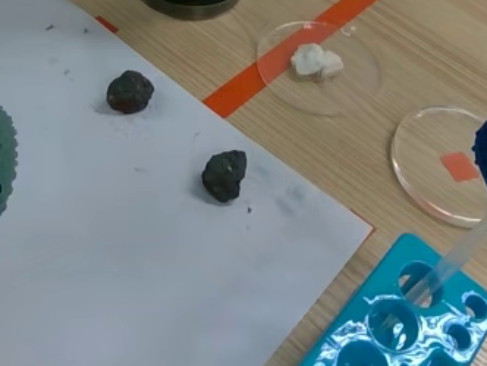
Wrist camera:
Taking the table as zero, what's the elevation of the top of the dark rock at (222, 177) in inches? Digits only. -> 0.8
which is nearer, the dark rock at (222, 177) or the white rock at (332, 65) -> dark rock
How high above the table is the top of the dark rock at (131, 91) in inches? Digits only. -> 0.7
